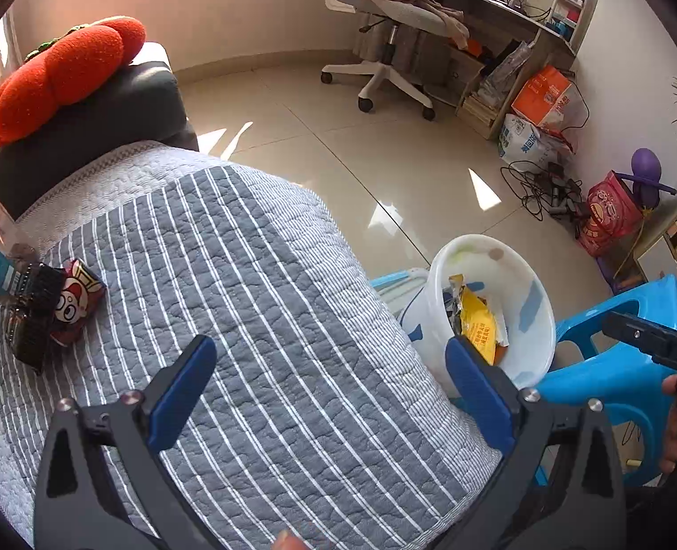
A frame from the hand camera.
[INFO] camera range to point 463,211 (inches): 31.0
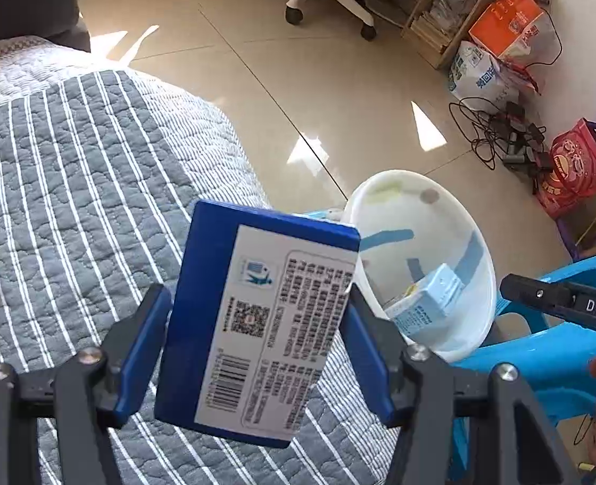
[INFO] camera range to point 146,265 (inches): 9.0
